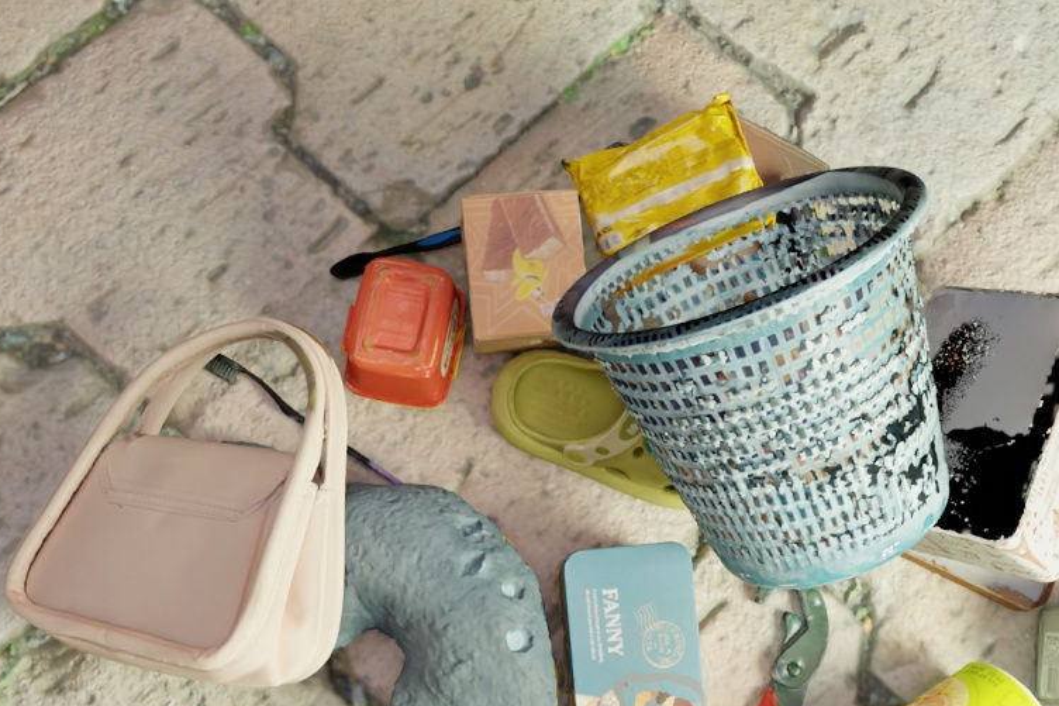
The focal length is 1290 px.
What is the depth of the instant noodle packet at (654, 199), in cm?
87.7
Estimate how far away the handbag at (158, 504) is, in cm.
80.7
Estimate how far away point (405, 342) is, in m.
0.83
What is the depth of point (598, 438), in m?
0.84
